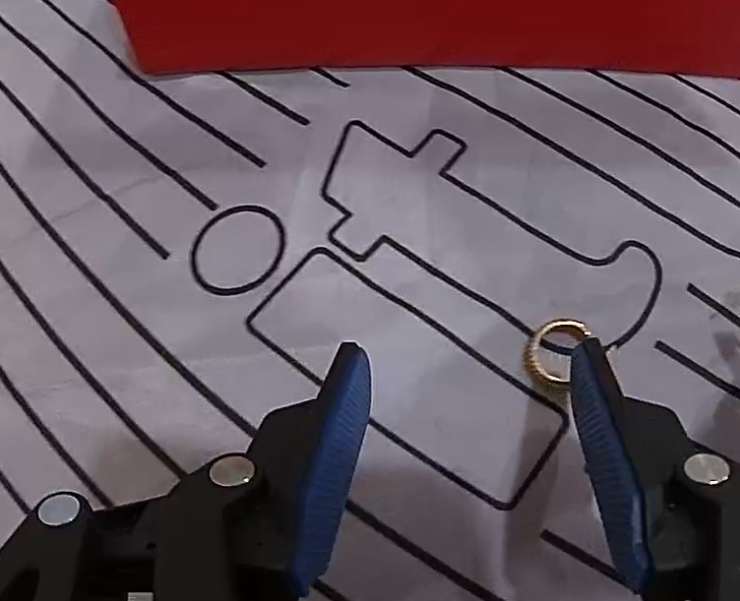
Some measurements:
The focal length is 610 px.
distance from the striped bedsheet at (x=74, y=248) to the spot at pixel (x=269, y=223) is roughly 5.8cm
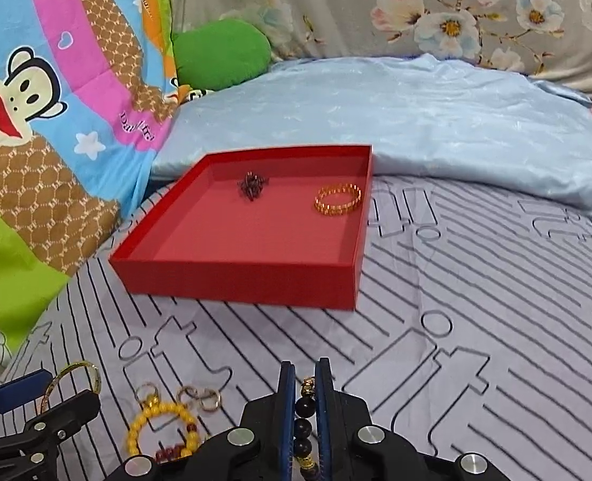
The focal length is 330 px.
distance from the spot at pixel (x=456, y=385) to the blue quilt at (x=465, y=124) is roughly 47.2cm
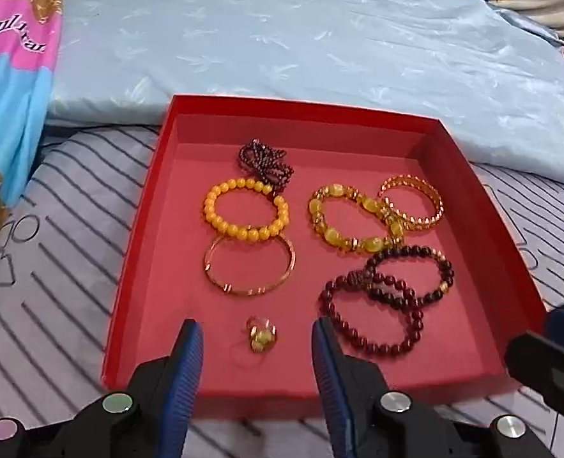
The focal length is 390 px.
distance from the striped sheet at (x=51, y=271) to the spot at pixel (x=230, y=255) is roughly 12.3cm
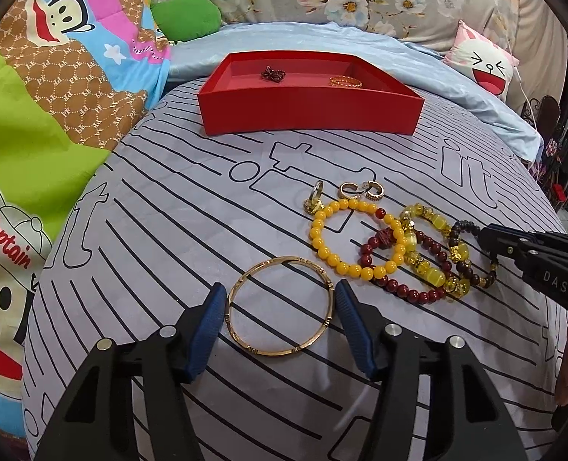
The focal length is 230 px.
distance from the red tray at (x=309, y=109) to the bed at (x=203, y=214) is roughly 14.4cm
